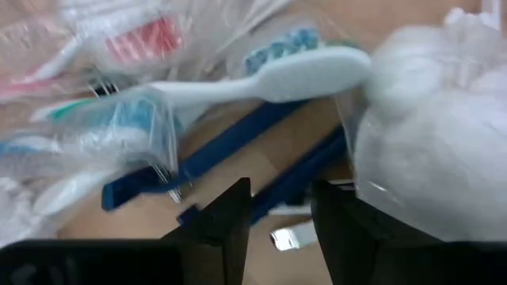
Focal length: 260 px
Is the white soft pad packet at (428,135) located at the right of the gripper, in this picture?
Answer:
yep
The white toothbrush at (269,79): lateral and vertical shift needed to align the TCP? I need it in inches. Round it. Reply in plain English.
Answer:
To point right at the white toothbrush at (269,79), I need to shift 0 inches to the left and 2 inches up.
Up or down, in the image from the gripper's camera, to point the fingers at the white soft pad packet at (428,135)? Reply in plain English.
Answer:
In the camera picture, the jaws need to travel toward the white soft pad packet at (428,135) by going up.
